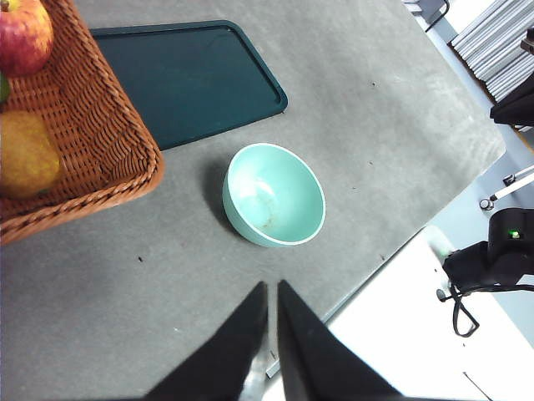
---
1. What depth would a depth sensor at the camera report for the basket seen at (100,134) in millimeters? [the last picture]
358mm
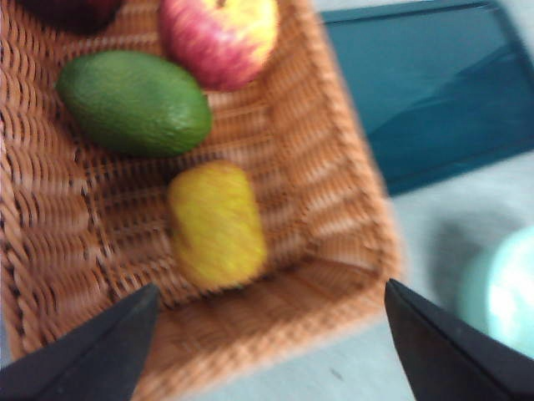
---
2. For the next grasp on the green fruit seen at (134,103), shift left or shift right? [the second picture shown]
left
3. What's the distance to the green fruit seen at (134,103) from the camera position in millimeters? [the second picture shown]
199mm
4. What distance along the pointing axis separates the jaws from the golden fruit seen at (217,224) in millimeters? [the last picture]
77mm
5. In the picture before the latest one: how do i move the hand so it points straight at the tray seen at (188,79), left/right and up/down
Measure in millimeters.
left by 109mm; up by 46mm
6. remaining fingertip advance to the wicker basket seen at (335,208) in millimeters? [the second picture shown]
119mm
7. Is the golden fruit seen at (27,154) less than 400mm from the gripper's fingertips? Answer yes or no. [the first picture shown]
yes
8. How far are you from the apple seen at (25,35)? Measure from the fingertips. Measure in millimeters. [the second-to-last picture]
330mm
